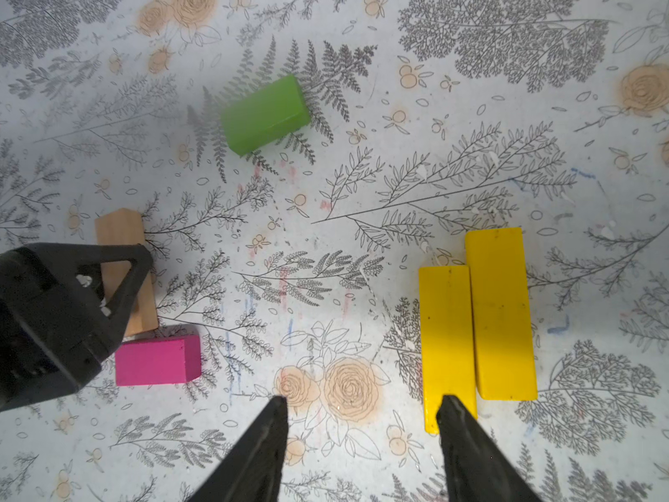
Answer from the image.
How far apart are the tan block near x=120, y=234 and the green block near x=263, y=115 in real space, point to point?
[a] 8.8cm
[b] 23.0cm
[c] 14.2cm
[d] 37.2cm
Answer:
c
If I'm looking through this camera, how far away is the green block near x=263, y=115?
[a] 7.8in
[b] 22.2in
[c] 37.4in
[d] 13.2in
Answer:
a
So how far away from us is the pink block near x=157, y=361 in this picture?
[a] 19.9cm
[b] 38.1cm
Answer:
a
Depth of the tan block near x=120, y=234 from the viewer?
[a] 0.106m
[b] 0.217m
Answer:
b
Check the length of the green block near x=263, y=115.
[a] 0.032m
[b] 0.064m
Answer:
b
